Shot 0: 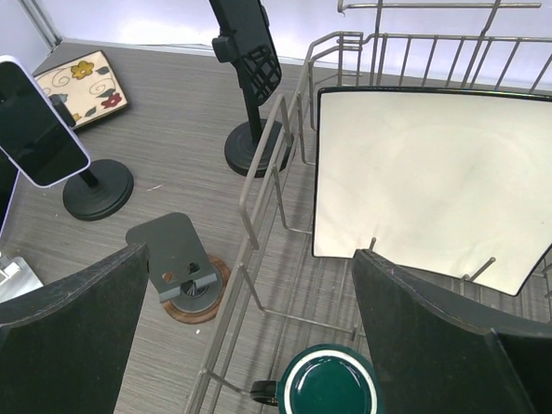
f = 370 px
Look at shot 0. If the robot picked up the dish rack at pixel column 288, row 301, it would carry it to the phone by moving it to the left in the frame.
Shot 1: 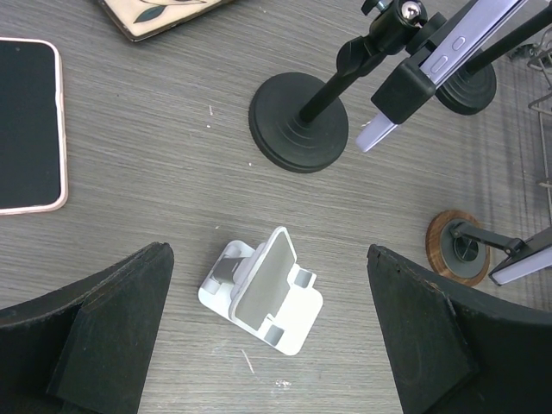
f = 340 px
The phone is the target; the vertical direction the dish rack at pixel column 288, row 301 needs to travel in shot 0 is up.
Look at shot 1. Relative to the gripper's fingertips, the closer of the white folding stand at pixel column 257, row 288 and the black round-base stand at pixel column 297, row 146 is the white folding stand.
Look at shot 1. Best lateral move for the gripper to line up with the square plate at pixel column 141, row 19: left.
